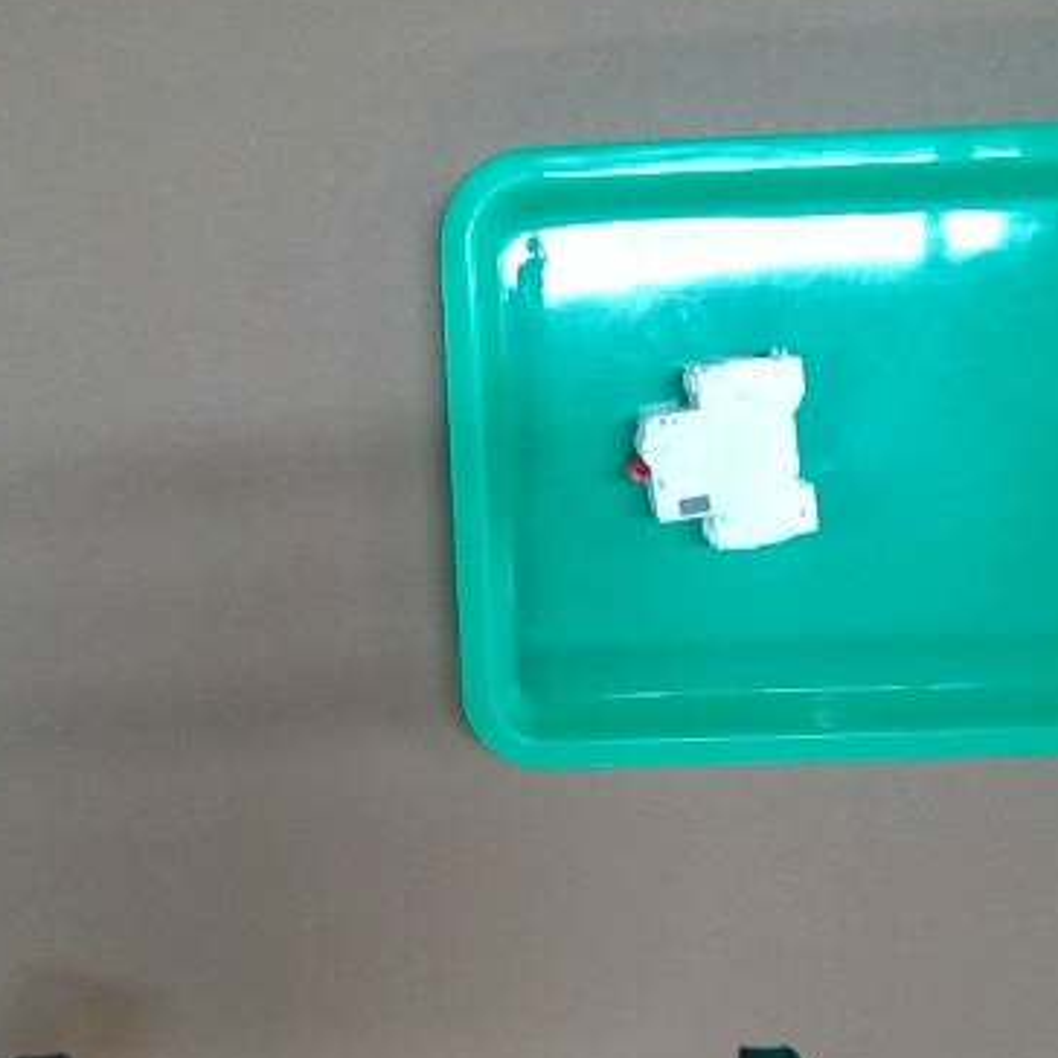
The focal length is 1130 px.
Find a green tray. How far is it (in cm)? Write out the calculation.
Location: (1018, 309)
Endpoints: (855, 135), (883, 757)
Span in pixels = sqrt((883 - 855)^2 + (757 - 135)^2) = 623 px
Physical span ≈ 26.4 cm
Depth = focal length * physical span / span in pixels = 1130 * 26.4 / 623 = 47.9 cm
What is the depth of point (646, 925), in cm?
56.5
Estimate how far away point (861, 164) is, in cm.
44.3
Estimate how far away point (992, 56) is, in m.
0.45
